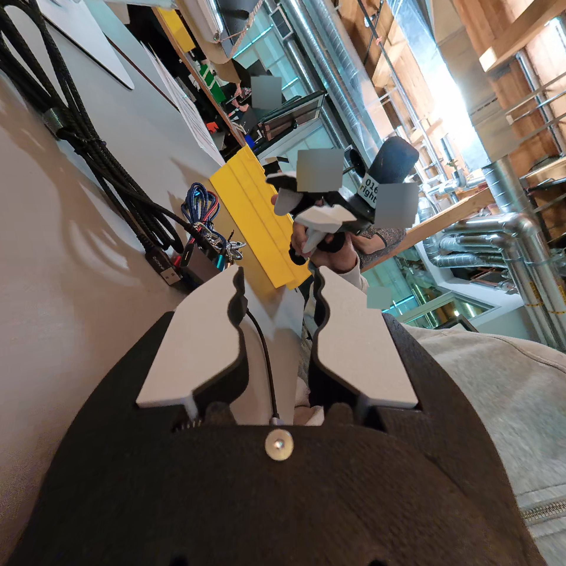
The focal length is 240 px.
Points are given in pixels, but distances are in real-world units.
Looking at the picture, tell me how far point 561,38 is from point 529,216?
4.727 ft

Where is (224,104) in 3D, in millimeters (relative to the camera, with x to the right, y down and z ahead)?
(-795, -2440, 3241)

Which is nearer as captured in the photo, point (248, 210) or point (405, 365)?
point (405, 365)

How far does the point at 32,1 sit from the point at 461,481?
29.1 centimetres

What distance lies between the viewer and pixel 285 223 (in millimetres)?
470

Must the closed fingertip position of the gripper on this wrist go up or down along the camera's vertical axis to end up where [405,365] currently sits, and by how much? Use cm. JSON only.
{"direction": "down", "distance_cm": 3.4}

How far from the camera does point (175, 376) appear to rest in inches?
2.69

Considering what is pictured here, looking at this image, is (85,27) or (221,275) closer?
(221,275)

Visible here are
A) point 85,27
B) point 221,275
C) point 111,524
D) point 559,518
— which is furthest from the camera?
point 85,27

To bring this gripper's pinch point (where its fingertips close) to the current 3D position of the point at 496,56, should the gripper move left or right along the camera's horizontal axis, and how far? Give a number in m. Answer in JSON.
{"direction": "right", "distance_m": 1.920}

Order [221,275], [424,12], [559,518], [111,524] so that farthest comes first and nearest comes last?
[424,12] → [559,518] → [221,275] → [111,524]

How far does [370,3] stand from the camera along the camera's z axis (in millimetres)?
3752

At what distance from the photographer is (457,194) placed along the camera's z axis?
3365 millimetres

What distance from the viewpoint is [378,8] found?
3658mm

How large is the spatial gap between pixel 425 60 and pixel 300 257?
311.1 cm

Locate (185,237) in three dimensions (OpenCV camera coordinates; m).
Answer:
(-0.108, -0.050, 0.262)

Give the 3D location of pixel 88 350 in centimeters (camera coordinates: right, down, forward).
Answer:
(-9.3, 3.2, 11.4)

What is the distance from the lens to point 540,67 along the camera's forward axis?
2.222 metres

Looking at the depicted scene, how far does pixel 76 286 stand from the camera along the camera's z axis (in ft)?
0.408

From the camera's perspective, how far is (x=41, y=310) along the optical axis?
0.344 ft

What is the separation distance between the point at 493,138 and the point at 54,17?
3063mm

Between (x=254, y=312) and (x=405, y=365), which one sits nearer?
(x=405, y=365)

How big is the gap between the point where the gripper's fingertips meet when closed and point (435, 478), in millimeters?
114

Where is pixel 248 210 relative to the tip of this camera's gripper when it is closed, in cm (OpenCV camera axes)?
(-6.9, -13.7, 33.7)

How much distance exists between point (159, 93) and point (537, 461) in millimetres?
757

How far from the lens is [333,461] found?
1.87 inches

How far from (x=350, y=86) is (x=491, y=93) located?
3049 mm
